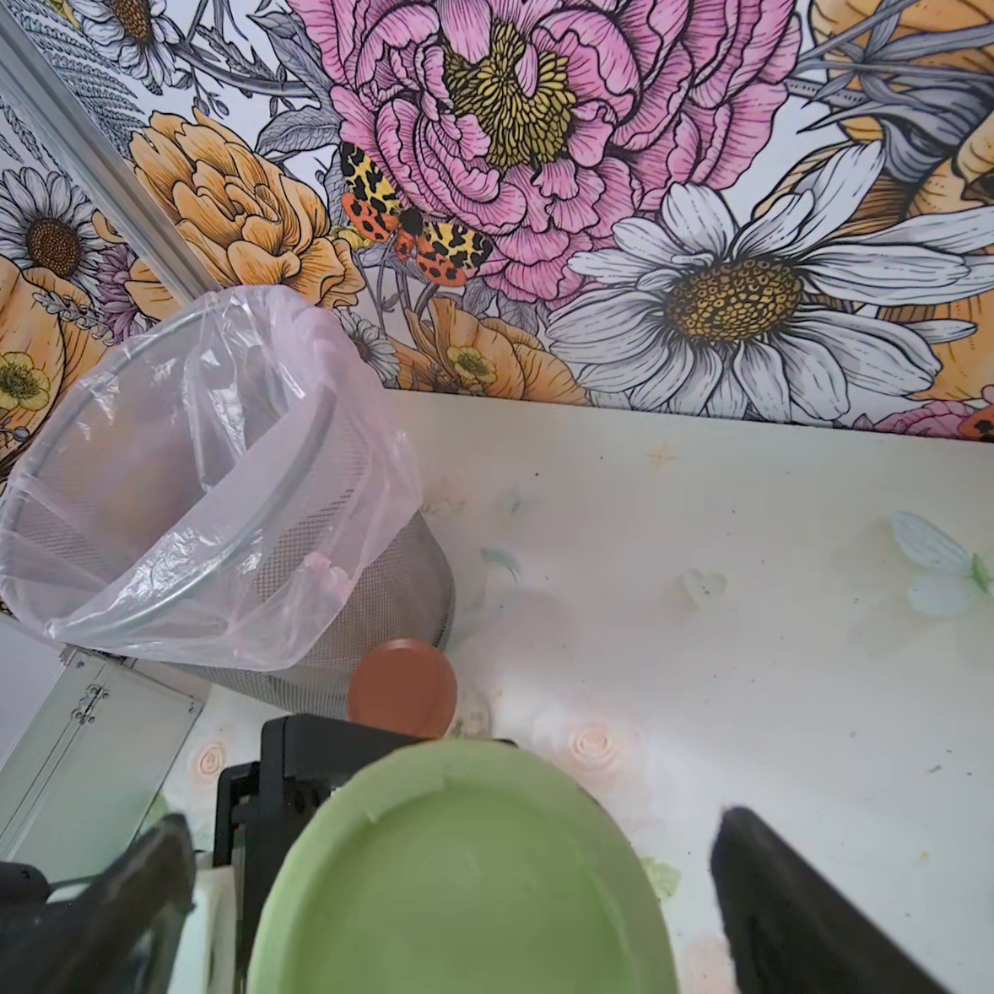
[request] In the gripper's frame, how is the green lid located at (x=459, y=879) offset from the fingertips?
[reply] Right 0.1 cm, then down 2.5 cm, then forward 0.8 cm
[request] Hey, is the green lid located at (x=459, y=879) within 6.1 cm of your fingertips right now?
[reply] Yes
